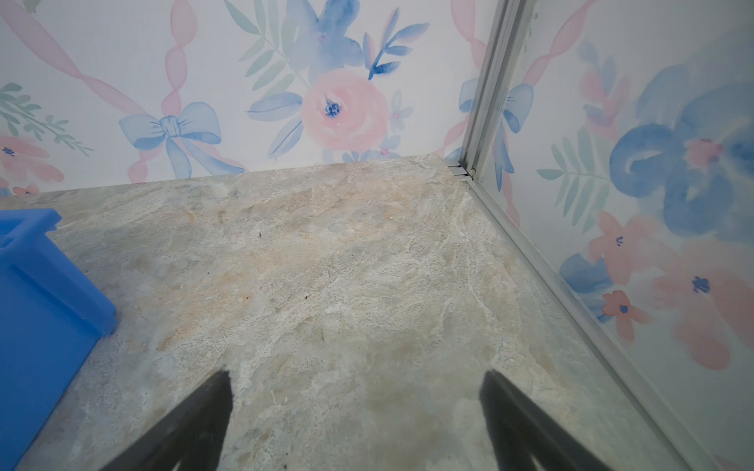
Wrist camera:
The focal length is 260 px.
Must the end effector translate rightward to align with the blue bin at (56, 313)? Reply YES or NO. NO
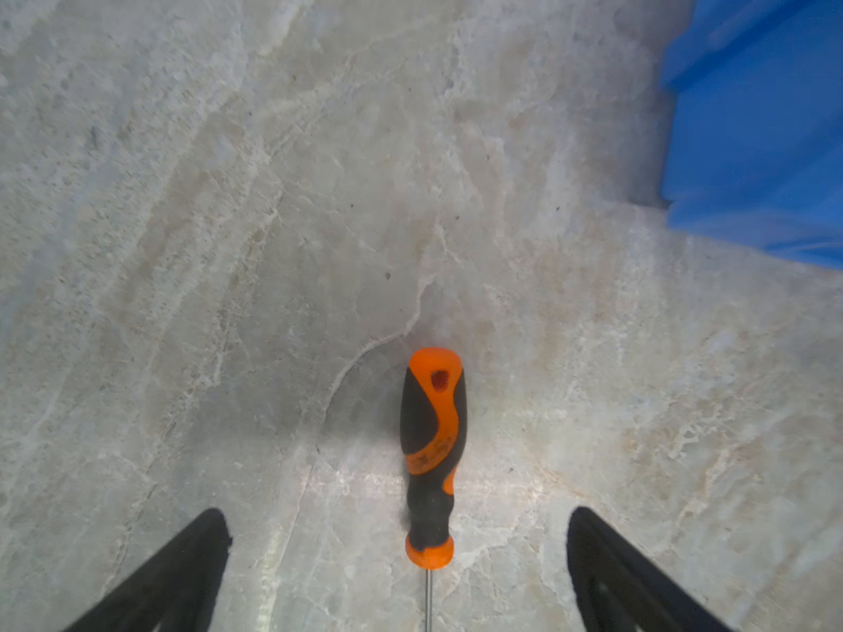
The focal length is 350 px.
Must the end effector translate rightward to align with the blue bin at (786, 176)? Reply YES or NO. YES
